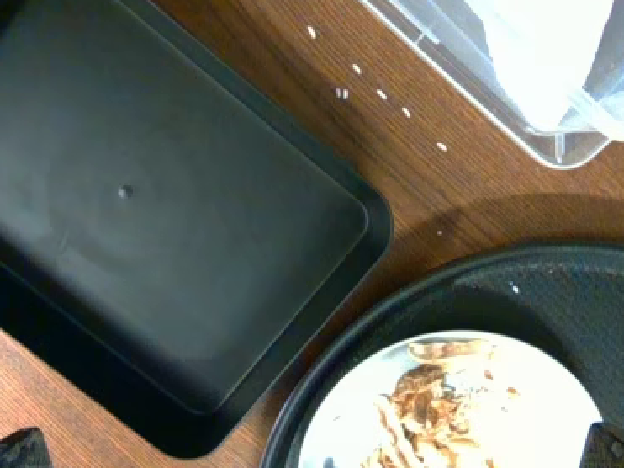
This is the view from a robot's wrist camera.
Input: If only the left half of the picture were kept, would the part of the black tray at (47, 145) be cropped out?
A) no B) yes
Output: A
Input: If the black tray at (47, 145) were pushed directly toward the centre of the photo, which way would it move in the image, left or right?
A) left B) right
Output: B
